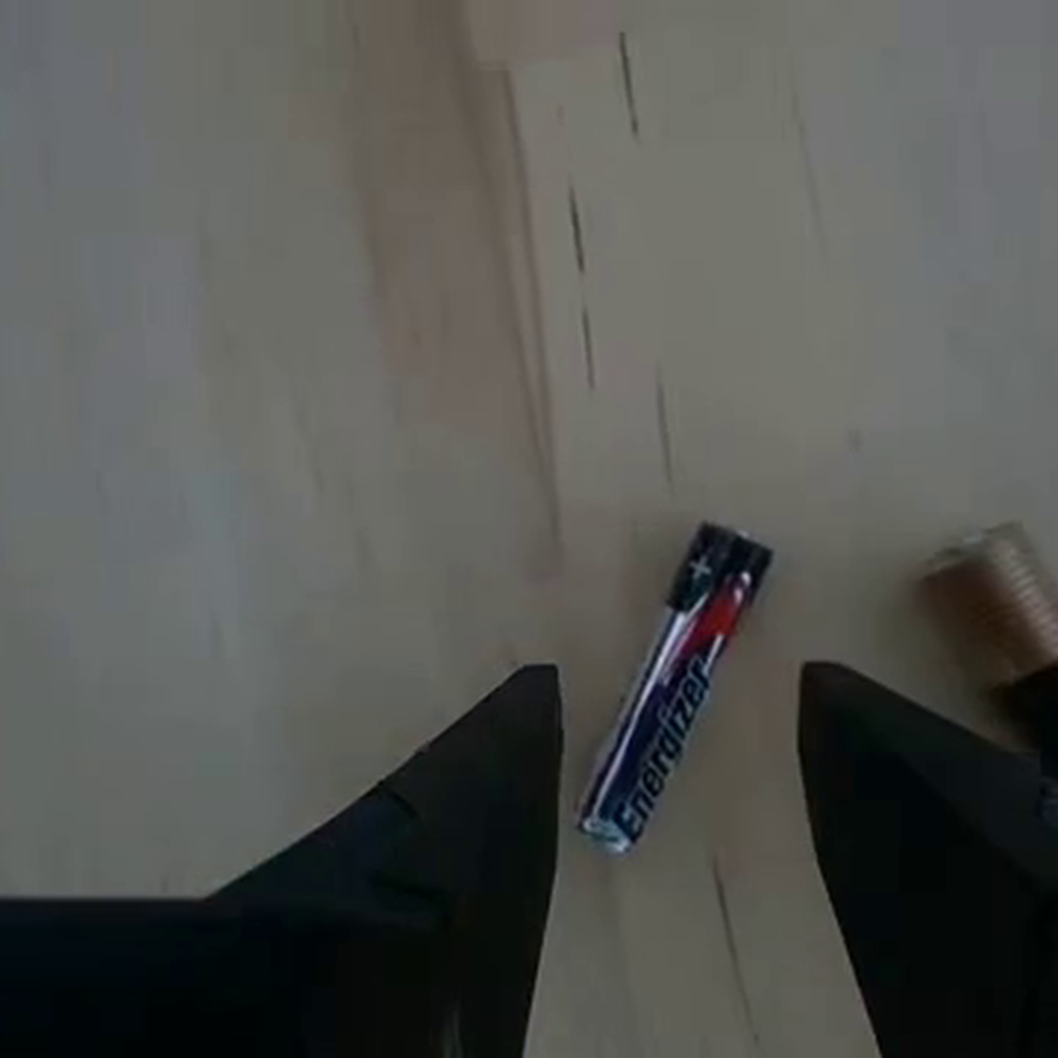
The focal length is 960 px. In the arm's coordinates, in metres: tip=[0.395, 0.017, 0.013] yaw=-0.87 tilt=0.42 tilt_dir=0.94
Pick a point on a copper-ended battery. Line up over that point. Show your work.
Copper-ended battery: pixel (1041, 662)
Spot straight below the gripper: (672, 685)
Gap right in the picture ≈ 0.046 m
Gap up in the picture ≈ 0.003 m
Picture right, in the arm's axes = (cos(yaw), sin(yaw)) = (cos(-0.87), sin(-0.87)) = (0.645, -0.764)
Picture up, in the arm's axes = (-sin(yaw), cos(yaw)) = (0.764, 0.645)
Move = gap right * picture right + gap up * picture up = 0.046 * (0.645, -0.764) + 0.003 * (0.764, 0.645) = (0.032, -0.033) m
Target = tip + move = (0.395, 0.017) + (0.032, -0.033) = (0.427, -0.016) m
Length of the move = sqrt(0.032^2 + (-0.033)^2) = 0.046 m
Lined up to begin with (within 0.02 m)? 0.046 >= 0.02, so no
